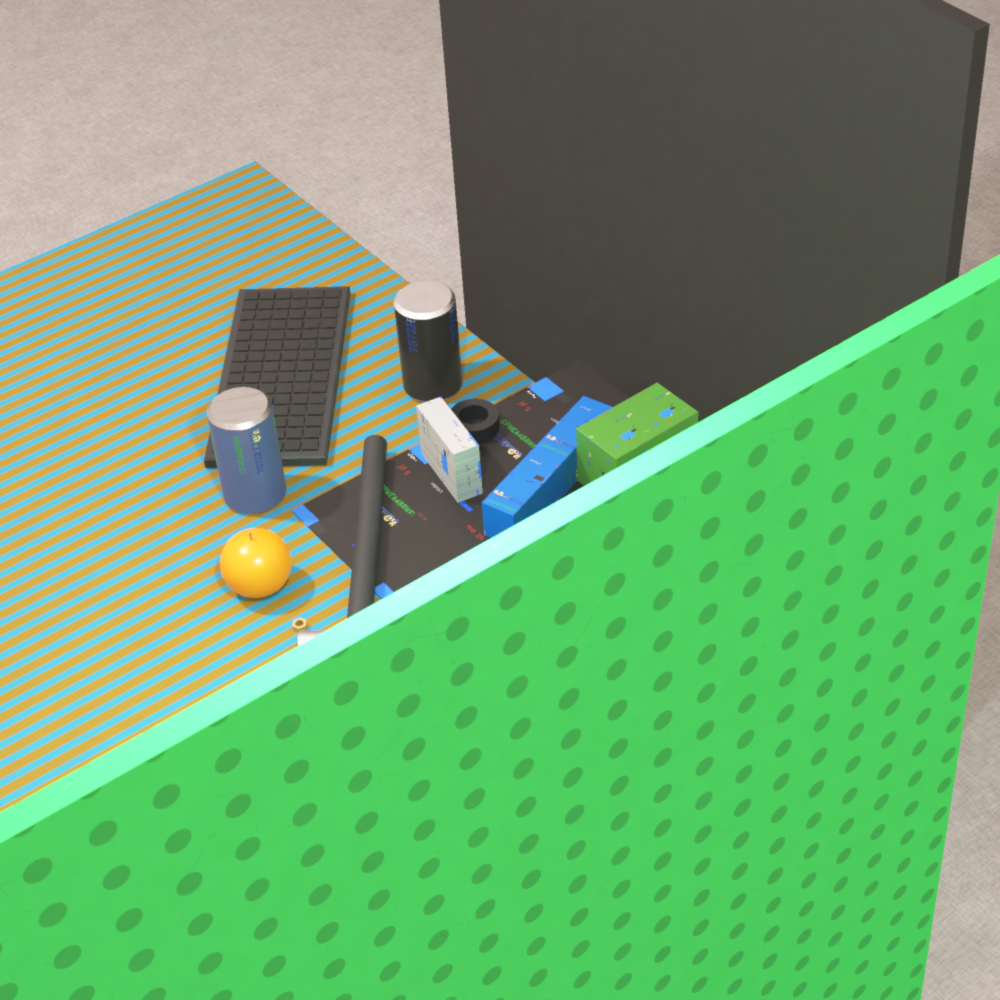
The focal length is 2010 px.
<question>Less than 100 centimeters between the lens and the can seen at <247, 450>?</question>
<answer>no</answer>
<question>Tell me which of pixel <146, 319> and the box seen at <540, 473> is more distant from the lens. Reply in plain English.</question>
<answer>The more distant is pixel <146, 319>.</answer>
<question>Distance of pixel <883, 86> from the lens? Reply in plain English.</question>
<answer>It's 199 centimeters away.</answer>
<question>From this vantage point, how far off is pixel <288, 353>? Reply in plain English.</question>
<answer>It's roughly 224 centimeters from the lens.</answer>
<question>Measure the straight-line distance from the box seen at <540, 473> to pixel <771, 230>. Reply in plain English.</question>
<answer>45 centimeters</answer>
